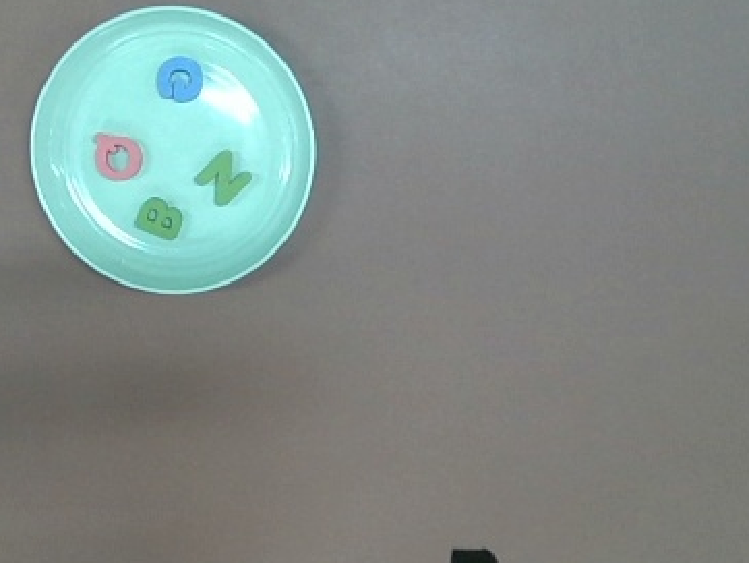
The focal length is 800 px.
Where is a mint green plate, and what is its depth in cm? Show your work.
Position in the image: (172, 125)
Endpoints: (173, 7), (173, 292)
Span in pixels = 292 - 7 = 285 px
Physical span ≈ 19.8 cm
Depth = focal length × physical span / span in pixels = 800 × 19.8 / 285 = 55.6 cm
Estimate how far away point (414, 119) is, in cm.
57.6
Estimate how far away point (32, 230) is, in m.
0.592
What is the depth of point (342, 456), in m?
0.617
